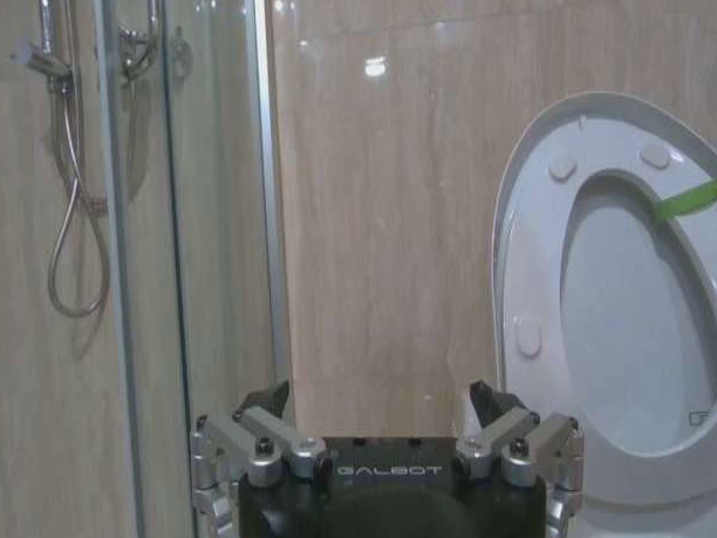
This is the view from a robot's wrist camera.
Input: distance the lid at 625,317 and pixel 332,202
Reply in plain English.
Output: Around 616mm.
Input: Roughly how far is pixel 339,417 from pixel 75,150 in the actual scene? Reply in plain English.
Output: My estimate is 794mm.
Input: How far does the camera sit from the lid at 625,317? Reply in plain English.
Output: I'd estimate 543mm.
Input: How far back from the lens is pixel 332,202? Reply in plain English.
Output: It's about 924mm away.
